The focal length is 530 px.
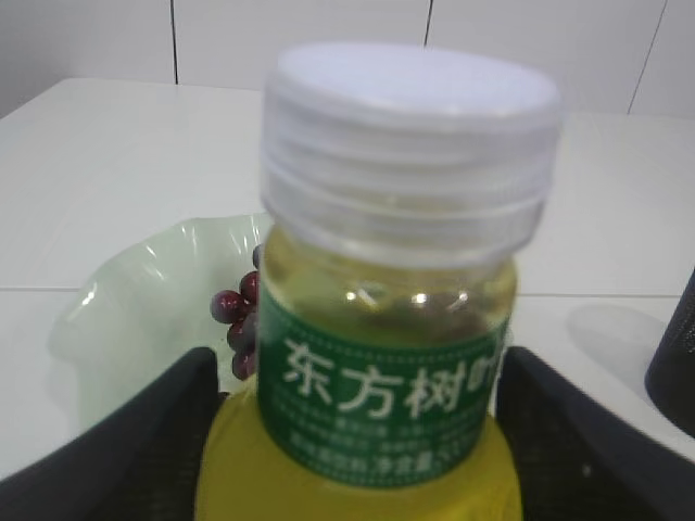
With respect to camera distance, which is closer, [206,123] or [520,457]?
[520,457]

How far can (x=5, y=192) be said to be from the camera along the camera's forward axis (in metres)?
0.481

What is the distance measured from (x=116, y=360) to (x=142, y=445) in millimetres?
203

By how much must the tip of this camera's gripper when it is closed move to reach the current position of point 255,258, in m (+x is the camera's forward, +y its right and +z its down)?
(0.190, -0.056, -0.022)

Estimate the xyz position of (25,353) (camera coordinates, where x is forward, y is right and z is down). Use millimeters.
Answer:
(305, -183, 63)

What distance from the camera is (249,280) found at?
0.303 m

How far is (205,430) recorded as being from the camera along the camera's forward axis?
0.107 m

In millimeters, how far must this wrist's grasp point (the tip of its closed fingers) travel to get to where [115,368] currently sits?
181

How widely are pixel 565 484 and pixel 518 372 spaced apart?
2.3cm

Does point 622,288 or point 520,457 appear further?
point 622,288

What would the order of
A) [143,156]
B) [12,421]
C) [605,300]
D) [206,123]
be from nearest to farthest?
1. [12,421]
2. [605,300]
3. [143,156]
4. [206,123]

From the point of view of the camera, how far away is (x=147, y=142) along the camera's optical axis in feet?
2.063

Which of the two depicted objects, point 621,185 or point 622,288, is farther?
point 621,185

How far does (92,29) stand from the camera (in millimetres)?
828

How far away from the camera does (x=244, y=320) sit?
0.960 feet

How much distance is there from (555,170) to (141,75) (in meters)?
0.649

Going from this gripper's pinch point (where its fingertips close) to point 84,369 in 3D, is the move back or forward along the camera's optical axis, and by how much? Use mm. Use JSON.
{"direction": "forward", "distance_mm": 110}

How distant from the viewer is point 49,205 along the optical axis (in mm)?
469

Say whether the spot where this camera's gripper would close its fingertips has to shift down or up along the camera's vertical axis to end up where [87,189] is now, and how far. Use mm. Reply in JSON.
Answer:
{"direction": "up", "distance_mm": 82}

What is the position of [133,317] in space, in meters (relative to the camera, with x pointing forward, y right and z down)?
(0.288, -0.115, 0.040)

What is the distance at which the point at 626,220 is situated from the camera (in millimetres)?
554

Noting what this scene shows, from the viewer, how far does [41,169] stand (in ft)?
1.742

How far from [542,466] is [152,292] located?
0.256 meters

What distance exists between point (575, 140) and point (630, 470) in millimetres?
809

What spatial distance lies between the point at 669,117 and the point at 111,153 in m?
0.949

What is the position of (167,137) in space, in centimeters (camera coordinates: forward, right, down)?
(65.0, -21.8, -12.8)

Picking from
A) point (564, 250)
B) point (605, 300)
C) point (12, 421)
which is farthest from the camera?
point (564, 250)
